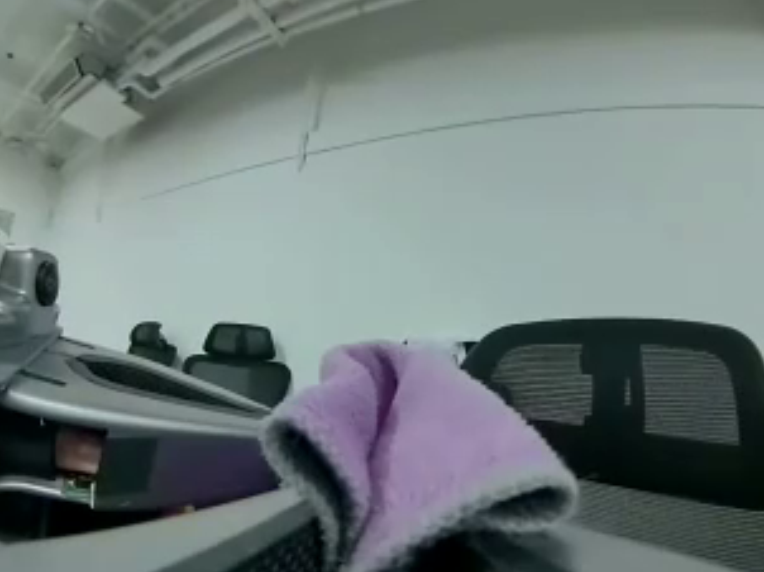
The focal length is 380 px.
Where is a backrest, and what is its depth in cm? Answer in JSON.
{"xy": [669, 408], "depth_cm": 31.2}
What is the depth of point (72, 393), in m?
0.093
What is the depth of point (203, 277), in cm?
221.3
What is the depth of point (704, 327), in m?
0.303
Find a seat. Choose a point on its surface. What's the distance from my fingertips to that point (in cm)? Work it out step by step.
Where the fingertips would meet: pixel (355, 477), depth ≈ 10.7 cm
Seat: pixel (241, 350), depth ≈ 180.6 cm
Ahead = object depth − fingertip depth = 180.6 − 10.7 = 169.9 cm
Right of the fingertips ≈ -66.5 cm
Down from the fingertips ≈ 20.7 cm
Total distance = √(ahead² + right² + down²) = √(169.9² + (-66.5)² + 20.7²) = 183.6 cm
